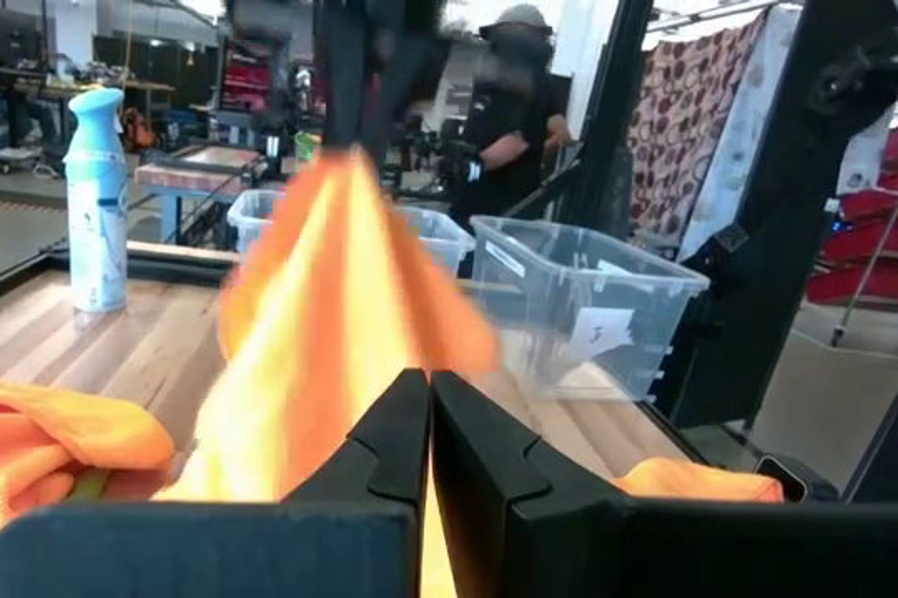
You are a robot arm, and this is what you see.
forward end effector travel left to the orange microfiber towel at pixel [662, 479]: 0.248 m
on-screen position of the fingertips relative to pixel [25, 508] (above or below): above
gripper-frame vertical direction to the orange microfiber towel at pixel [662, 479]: down
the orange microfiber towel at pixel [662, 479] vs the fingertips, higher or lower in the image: lower
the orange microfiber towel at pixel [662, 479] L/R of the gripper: right
